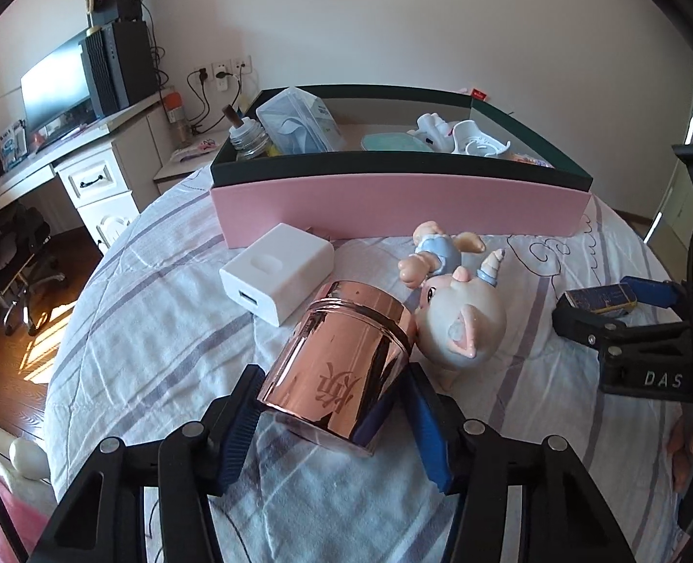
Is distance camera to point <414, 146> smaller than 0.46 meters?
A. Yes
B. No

A

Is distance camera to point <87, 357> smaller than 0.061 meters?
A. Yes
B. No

B

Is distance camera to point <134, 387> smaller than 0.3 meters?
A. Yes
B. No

A

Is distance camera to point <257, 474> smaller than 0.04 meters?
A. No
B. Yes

A

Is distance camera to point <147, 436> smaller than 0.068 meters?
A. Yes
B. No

B

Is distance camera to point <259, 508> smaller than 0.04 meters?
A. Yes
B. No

B

